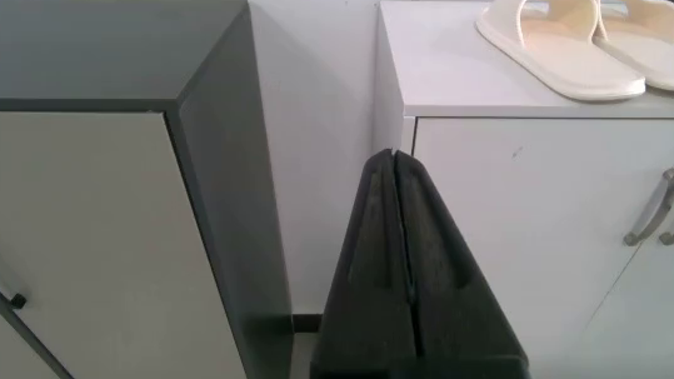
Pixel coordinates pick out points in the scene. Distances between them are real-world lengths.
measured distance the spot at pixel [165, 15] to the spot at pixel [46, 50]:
13.2 cm
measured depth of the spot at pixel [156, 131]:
34.6 cm
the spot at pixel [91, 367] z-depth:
56.1 cm
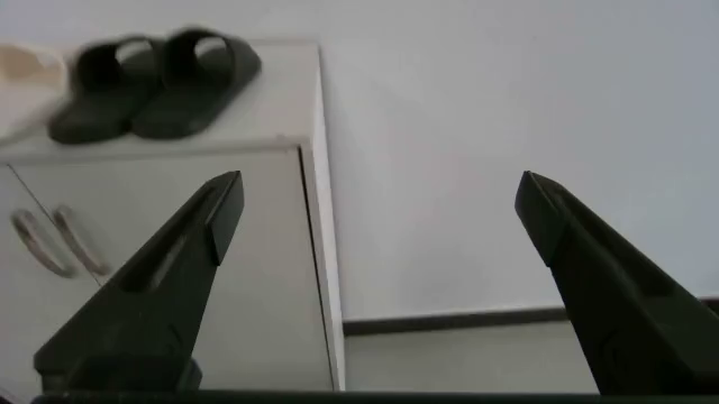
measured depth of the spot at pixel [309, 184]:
39.4 cm
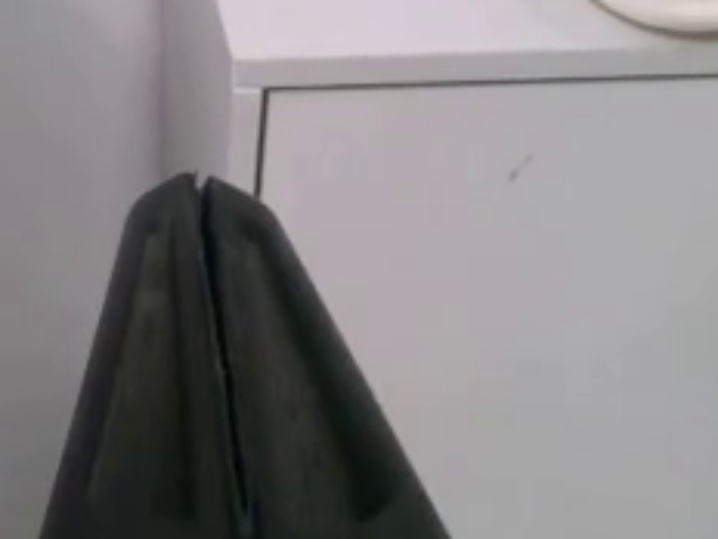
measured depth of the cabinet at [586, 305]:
42.7 cm
